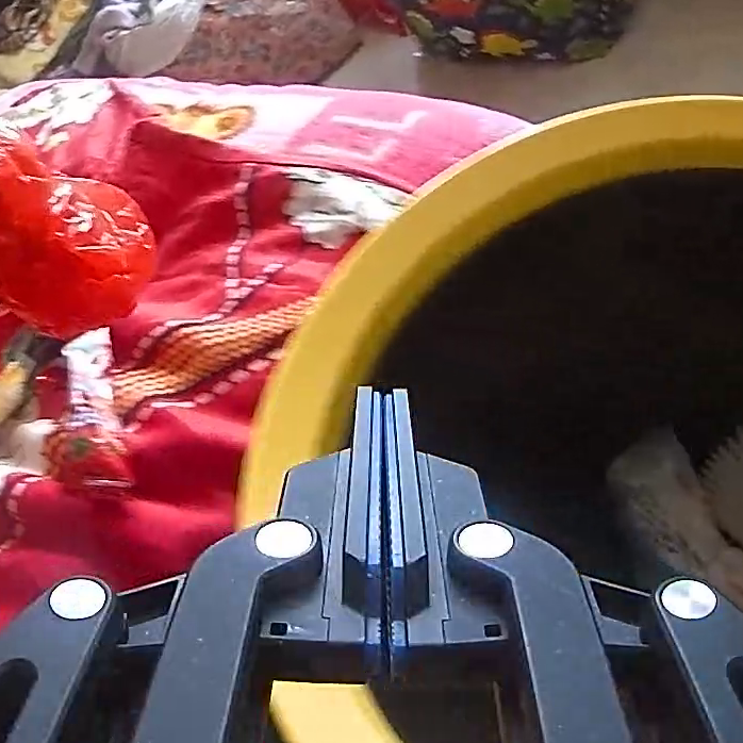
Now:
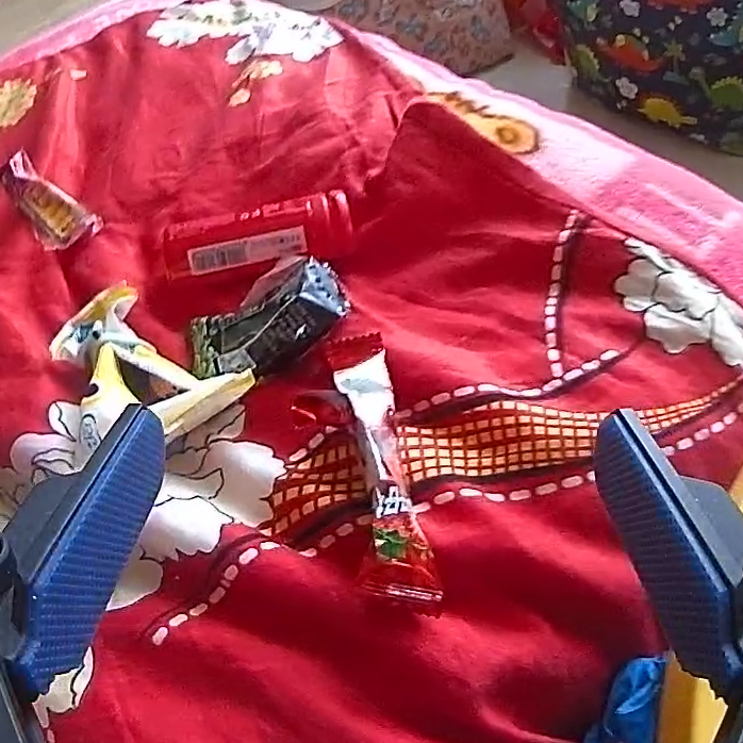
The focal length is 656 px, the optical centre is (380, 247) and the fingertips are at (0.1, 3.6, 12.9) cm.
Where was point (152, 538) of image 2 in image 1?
out of view
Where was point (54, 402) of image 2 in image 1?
out of view
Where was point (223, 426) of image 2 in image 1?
[24, 414]
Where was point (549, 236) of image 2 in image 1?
[232, 191]
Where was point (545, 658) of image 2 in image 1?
[228, 521]
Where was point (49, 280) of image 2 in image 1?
out of view
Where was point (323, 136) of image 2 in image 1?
[86, 179]
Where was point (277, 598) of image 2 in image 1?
[39, 516]
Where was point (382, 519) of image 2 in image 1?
[76, 432]
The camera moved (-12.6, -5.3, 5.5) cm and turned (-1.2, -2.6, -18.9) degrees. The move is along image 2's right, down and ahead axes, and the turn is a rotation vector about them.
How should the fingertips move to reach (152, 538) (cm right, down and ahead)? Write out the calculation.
Same point in image 1: out of view, so can't triangulate
Estimated depth ≈ 19.7 cm
Right of the camera ≈ -7.7 cm
Down from the camera ≈ 9.9 cm
From the fingertips = (right, down, depth) - fingertips = (-7.7, 9.9, 19.7) - (0.1, 3.6, 12.9) = (-7.8, 6.3, 6.8) cm
Between the fingers? no
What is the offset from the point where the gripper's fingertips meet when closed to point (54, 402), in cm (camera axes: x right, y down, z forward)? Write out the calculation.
Same point in image 1: out of view, so can't triangulate
Estimated depth ≈ 24.7 cm
Right of the camera ≈ -13.8 cm
Down from the camera ≈ 6.6 cm
From the fingertips = (right, down, depth) - fingertips = (-13.8, 6.6, 24.7) - (0.1, 3.6, 12.9) = (-13.9, 3.0, 11.8) cm
Between the fingers? no
